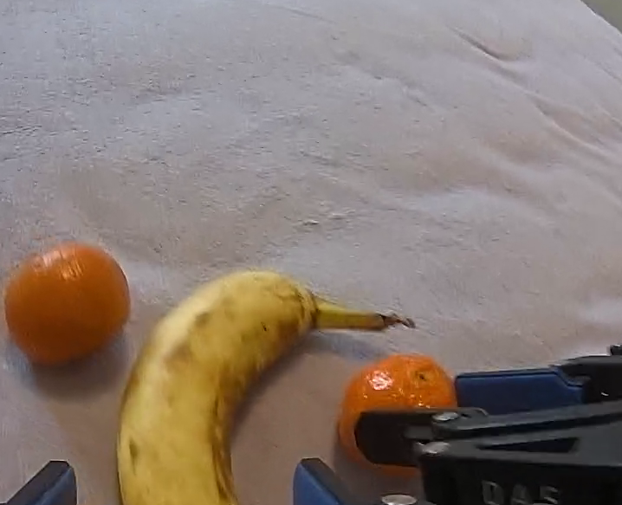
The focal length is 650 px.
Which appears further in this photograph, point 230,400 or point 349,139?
point 349,139

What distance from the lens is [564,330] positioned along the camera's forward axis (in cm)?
33.7

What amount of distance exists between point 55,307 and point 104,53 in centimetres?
20.7

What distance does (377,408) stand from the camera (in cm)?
21.8

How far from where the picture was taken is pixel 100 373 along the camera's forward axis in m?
0.23

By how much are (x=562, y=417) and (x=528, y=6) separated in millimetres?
676

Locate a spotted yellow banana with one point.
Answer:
[189,435]

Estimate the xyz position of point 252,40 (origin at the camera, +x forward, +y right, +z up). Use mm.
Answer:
(418, -35, 143)

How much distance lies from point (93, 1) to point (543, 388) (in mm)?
364

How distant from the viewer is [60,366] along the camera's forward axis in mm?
226

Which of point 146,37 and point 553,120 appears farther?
point 553,120

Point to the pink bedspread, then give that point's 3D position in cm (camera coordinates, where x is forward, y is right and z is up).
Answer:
[93,45], at (36.3, -12.7, 12.8)

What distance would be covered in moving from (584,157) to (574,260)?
14.1 cm

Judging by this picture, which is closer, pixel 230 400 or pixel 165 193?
pixel 230 400

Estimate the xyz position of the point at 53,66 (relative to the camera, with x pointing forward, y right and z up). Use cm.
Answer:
(34.0, -14.3, 11.0)

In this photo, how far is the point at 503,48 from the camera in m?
0.57

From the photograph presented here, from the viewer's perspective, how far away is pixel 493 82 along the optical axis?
505 mm

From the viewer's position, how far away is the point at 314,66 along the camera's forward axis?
419 millimetres

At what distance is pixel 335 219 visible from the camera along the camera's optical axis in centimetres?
32.6
